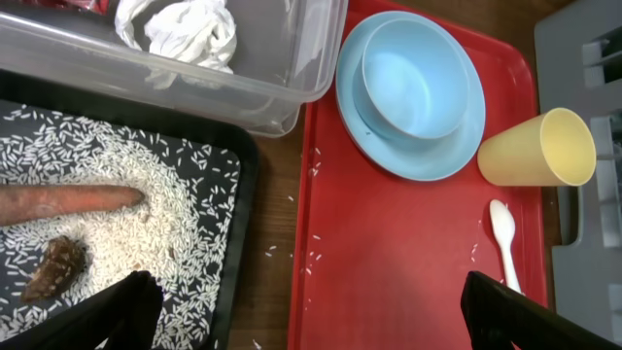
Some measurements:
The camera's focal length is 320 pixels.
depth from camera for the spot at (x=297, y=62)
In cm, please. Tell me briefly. The camera is separated from the spot at (x=297, y=62) by 28.1 centimeters.
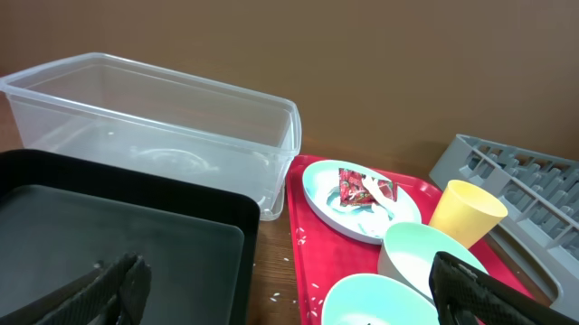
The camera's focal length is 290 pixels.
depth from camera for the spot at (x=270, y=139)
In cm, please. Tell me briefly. The camera is separated from the spot at (x=270, y=139) by 49.4 centimeters.
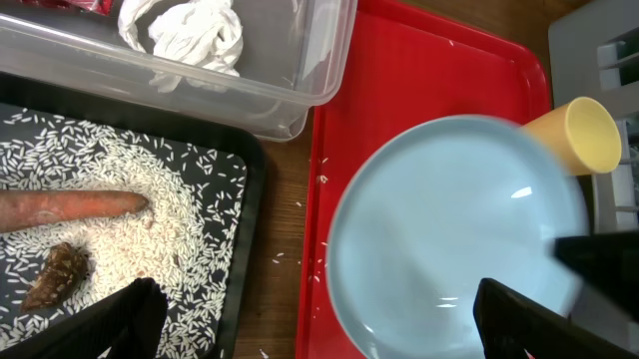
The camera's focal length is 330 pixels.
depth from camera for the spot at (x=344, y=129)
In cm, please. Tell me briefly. The camera is separated from the spot at (x=344, y=129) by 31.5 centimeters.
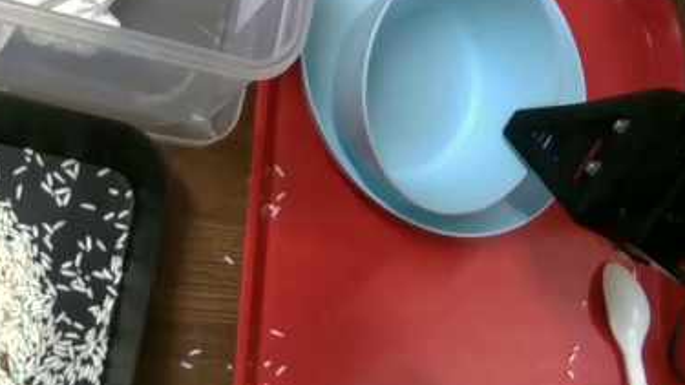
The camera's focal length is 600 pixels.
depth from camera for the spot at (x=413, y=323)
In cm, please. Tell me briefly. The camera is separated from the spot at (x=413, y=323) by 32.0 centimeters.
